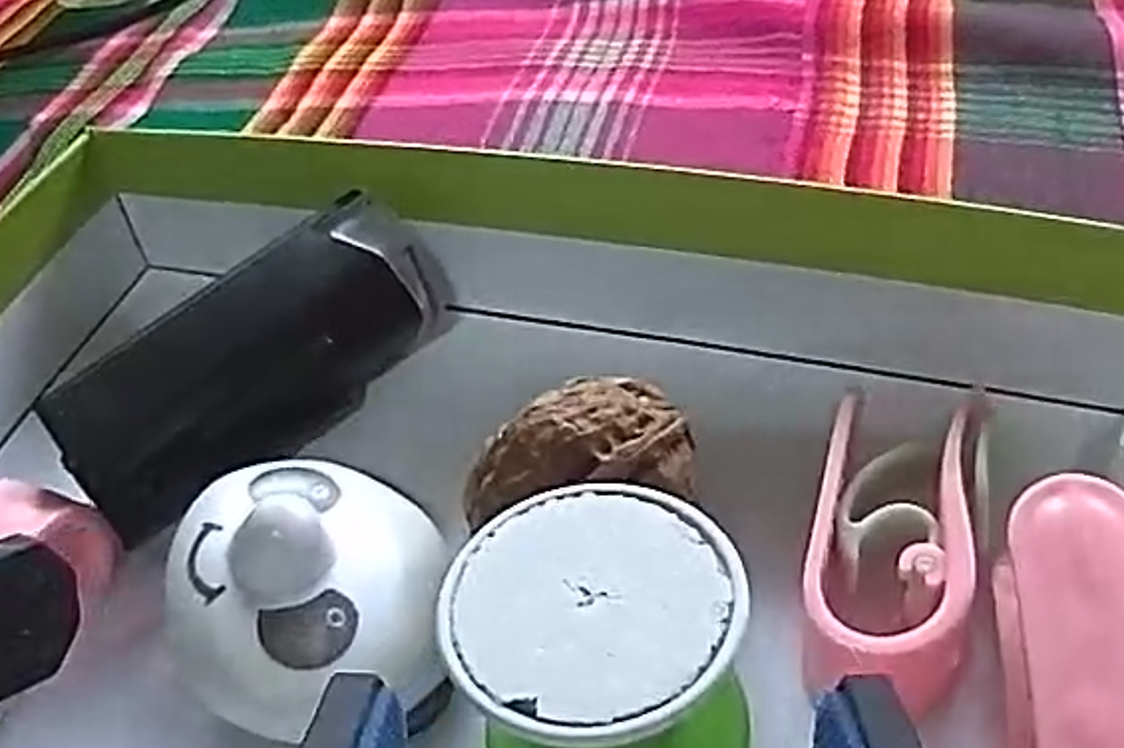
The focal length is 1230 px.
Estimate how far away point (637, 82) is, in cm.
26.2
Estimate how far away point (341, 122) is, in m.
0.269
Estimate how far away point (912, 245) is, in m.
0.171
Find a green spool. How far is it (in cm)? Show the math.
Location: (609, 663)
Opposite edges: (453, 670), (737, 666)
Size in pixels = sqrt((737 - 453)^2 + (670 - 666)^2) = 284 px
True size: about 3.0 cm
Distance = focal length * true size / size in pixels = 1230 * 3.0 / 284 = 13.0 cm
